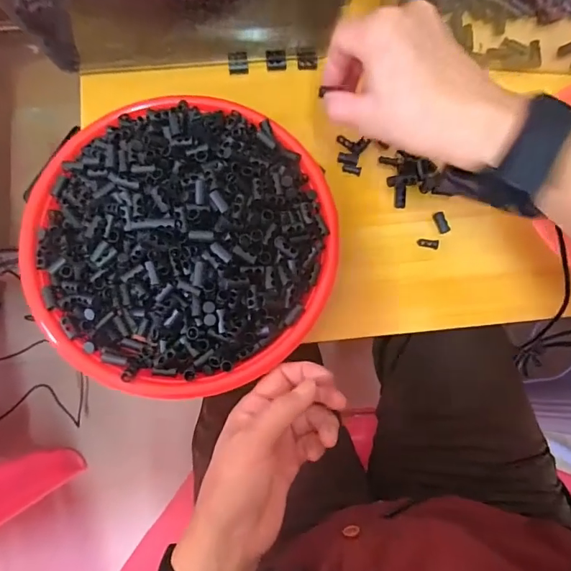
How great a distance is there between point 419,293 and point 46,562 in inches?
32.19

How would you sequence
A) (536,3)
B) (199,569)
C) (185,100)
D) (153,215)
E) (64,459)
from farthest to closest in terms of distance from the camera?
(64,459) → (536,3) → (185,100) → (153,215) → (199,569)

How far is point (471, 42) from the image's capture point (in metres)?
0.409

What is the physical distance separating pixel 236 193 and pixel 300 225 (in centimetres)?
5.4

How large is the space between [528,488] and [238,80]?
17.87 inches

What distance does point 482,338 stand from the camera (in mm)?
421

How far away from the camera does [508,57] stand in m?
0.409

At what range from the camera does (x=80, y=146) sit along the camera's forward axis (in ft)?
1.152

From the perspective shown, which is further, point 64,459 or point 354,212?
point 64,459

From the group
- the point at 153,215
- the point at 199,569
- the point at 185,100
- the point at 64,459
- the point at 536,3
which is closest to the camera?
the point at 199,569

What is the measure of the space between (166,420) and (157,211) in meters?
0.636

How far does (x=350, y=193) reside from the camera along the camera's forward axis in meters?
0.387

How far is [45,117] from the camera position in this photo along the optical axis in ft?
2.327

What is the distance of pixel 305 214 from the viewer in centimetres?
34.2

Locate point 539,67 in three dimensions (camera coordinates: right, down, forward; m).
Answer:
(0.237, -0.203, 0.413)

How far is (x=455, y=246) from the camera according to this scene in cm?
37.1

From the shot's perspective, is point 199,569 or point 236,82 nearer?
point 199,569

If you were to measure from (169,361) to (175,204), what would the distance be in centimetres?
11.7

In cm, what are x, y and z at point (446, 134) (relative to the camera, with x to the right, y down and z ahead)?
(9.0, -8.4, 24.6)

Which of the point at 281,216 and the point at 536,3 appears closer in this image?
the point at 281,216

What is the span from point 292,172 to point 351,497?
13.61 inches

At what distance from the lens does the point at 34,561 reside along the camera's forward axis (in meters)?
0.765

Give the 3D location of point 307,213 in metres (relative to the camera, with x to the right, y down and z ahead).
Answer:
(0.017, -0.055, 0.342)
